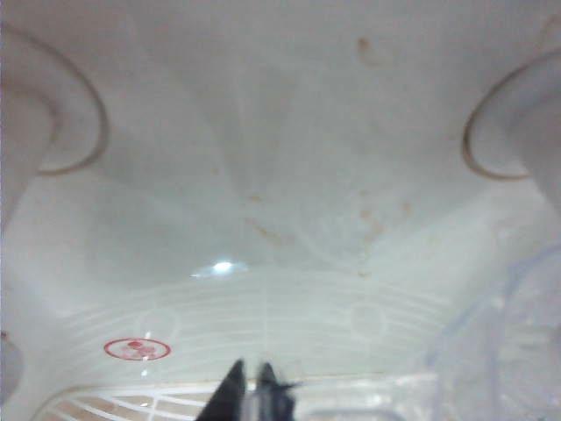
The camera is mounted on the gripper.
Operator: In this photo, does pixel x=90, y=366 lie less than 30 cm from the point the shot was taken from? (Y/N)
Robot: Y
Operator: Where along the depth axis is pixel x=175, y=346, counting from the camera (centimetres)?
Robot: 16.0 cm.
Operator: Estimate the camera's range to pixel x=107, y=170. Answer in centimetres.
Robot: The camera is 8.4 cm from pixel x=107, y=170.
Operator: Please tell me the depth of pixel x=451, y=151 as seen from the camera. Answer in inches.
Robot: 3.4 in from the camera.
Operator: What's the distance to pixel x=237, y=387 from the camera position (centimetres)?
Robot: The camera is 8.6 cm from pixel x=237, y=387.
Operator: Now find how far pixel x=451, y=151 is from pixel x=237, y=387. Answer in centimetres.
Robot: About 6.9 cm, straight-line.
